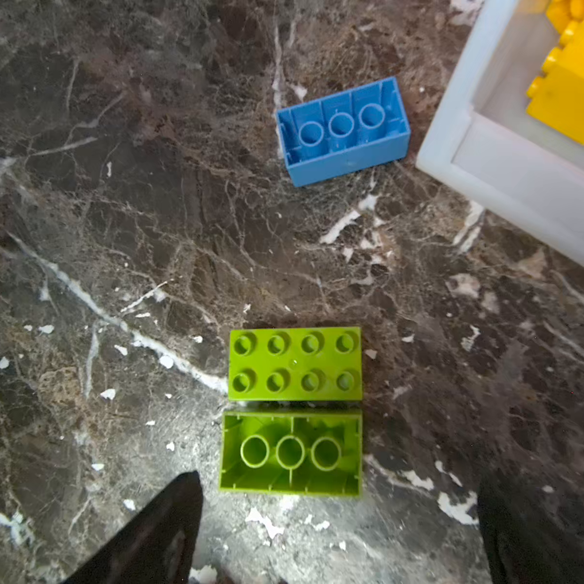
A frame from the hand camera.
In the end effector's own frame, reaching the on-edge blue lego located at [345, 132] takes a move of one centimetre right, eight centimetres up and thirteen centimetres forward.
Moving straight along its axis, the tool tip reaches the level of the green brick located at [290, 453] after four centimetres.
The green brick located at [290, 453] lies to the gripper's left.
